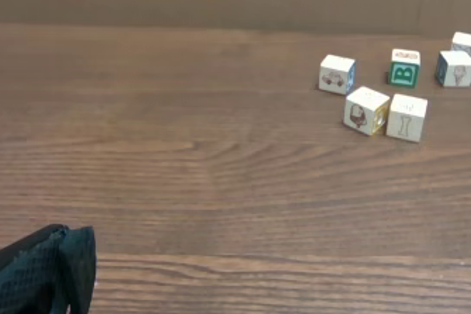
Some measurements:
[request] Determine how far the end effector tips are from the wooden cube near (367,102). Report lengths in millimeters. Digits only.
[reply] 322
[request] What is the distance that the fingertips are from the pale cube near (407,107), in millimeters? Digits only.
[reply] 325
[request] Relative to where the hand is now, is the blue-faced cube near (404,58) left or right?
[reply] right
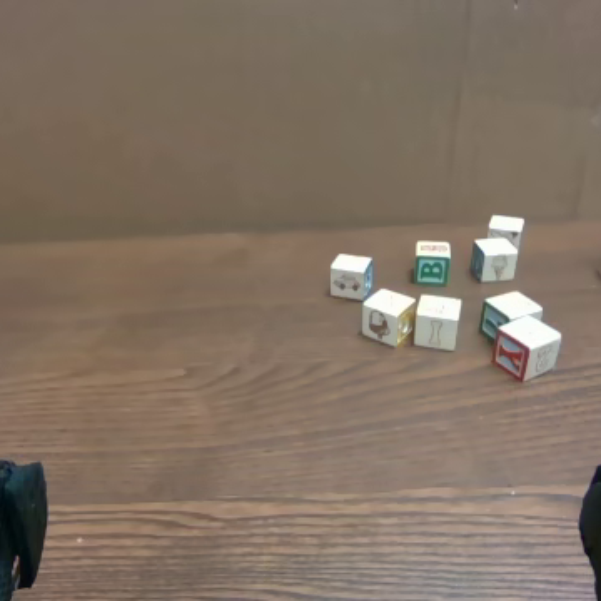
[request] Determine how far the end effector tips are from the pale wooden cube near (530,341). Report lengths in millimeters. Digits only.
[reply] 309
